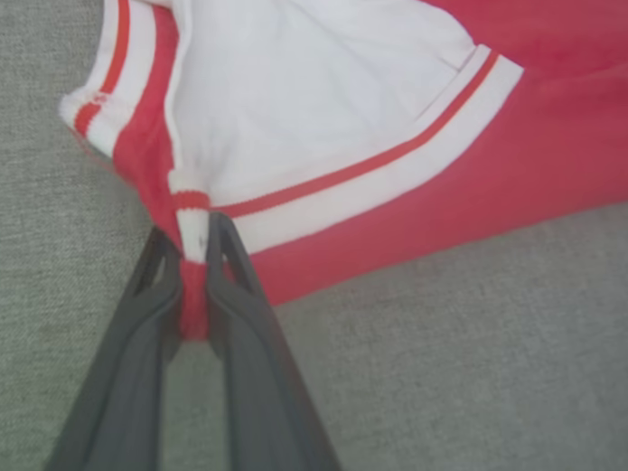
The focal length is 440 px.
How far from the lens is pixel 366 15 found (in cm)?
17.7

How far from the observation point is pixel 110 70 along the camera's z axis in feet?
0.44

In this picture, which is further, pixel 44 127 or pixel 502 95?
pixel 502 95

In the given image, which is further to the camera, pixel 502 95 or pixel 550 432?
pixel 502 95

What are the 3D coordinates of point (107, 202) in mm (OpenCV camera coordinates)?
(-63, -10, 127)

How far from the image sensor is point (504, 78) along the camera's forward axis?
0.19 m

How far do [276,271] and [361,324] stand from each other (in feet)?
0.10

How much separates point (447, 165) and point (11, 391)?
15.5 cm

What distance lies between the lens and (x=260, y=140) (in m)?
0.14

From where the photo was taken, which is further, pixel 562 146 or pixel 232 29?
pixel 562 146

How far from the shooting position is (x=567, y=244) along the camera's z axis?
0.18 meters

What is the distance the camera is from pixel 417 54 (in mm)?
179

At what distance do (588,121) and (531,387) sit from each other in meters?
0.11

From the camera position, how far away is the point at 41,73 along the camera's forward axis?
132 millimetres

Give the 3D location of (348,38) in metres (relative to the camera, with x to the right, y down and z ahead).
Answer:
(0.013, -0.076, 0.170)

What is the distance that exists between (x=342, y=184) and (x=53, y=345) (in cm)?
10.1

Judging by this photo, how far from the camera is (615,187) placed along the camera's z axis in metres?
0.20

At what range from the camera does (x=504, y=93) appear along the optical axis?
0.616ft

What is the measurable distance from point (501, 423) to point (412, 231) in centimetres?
6.4

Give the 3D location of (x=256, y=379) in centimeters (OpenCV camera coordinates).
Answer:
(-0.8, 2.1, 6.6)

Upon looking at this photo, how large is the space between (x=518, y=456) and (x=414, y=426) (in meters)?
0.04

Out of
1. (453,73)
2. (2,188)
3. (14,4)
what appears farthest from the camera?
(453,73)

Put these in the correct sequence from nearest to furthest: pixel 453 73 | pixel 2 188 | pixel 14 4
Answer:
pixel 2 188
pixel 14 4
pixel 453 73
